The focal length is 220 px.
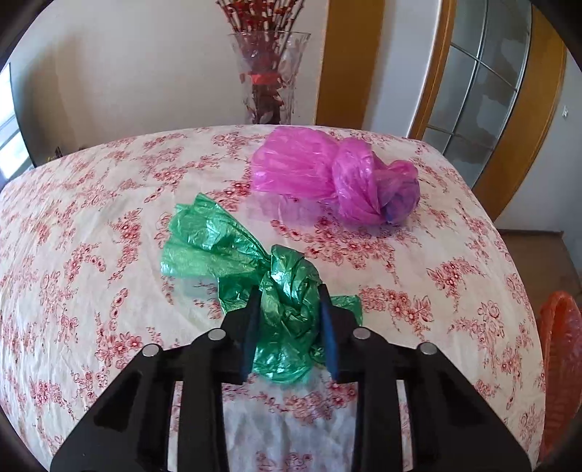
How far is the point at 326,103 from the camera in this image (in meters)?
0.609

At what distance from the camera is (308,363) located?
0.096 m

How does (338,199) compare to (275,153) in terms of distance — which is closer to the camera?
(338,199)

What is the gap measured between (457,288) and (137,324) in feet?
0.761

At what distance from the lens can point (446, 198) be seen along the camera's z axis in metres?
0.212

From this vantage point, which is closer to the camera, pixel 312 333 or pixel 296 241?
pixel 312 333

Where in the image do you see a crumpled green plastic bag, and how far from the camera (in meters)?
[232, 250], 0.125 meters

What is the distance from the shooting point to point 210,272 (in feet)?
0.380

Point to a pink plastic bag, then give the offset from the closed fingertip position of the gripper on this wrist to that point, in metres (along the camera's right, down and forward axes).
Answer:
(327, 174), offset (0.027, -0.079, 0.024)

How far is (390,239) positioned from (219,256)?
12.8 cm

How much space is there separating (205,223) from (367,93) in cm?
69.3

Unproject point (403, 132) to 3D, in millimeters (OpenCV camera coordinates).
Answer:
(421, -386, 693)

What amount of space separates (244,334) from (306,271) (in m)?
0.047

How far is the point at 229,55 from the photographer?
478 millimetres

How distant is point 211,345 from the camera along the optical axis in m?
0.069

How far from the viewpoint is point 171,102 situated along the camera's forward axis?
1.871 ft

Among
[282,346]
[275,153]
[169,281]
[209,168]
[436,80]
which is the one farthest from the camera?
[436,80]

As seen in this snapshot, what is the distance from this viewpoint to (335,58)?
0.487 metres

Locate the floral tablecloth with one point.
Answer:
(90, 254)

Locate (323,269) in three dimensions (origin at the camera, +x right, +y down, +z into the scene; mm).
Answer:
(22, 22, 146)
